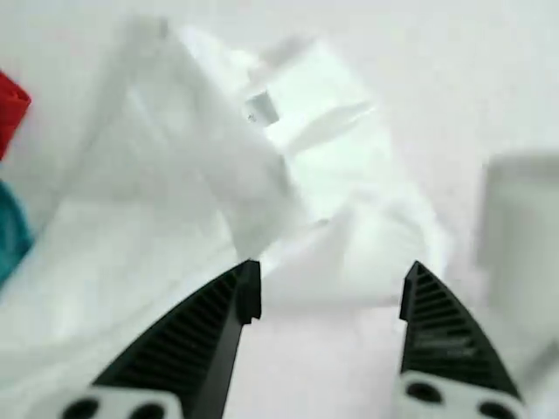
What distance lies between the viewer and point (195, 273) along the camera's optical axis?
239 mm

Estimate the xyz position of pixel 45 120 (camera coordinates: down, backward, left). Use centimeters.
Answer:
(-5.1, -22.9, 13.5)

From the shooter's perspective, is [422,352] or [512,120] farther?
[512,120]

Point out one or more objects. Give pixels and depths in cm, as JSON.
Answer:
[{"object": "white shirt", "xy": [298, 148], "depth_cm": 24.4}]

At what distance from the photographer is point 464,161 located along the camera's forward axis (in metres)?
0.252

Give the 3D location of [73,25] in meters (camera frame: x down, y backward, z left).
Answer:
(-0.107, -0.230, 0.120)

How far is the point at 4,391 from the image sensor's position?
0.744 ft

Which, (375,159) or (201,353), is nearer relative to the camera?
(201,353)

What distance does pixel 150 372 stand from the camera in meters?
0.082

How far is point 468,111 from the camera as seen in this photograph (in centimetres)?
25.2

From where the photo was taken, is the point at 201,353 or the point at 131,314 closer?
the point at 201,353

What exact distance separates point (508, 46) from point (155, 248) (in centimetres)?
25.5

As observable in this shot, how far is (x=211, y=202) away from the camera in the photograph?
239 mm

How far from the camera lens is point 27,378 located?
0.228 metres

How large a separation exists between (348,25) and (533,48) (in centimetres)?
12.2

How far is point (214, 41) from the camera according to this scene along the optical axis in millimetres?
238

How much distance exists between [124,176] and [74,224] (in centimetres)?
4.0

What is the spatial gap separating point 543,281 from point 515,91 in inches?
4.93
